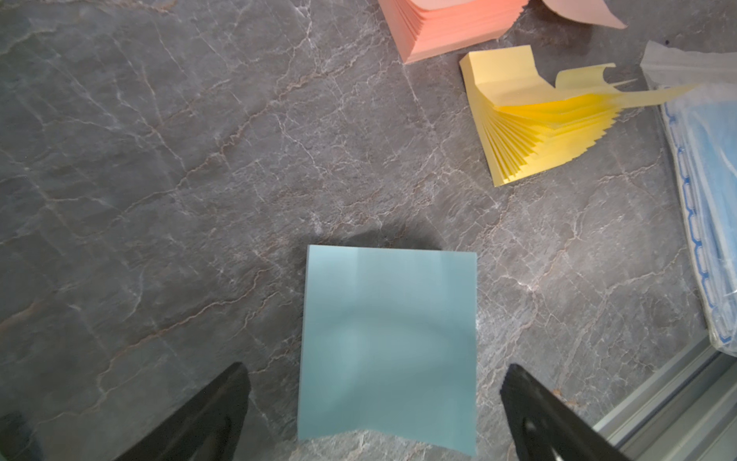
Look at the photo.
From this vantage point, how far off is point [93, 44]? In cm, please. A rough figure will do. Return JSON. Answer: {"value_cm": 11}
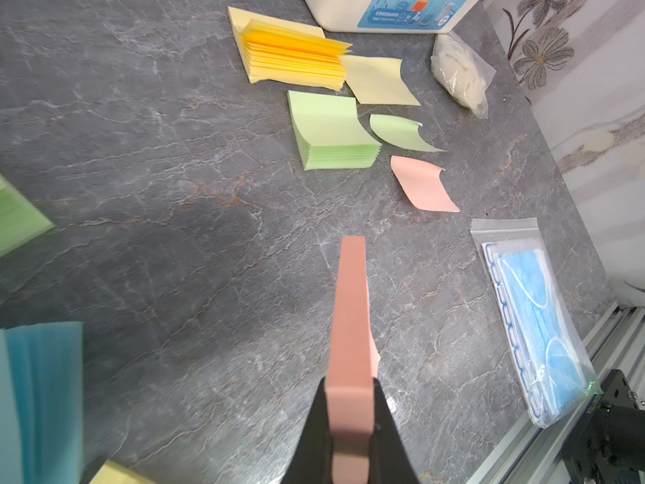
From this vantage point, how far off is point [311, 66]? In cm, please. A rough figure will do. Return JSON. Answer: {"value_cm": 28}
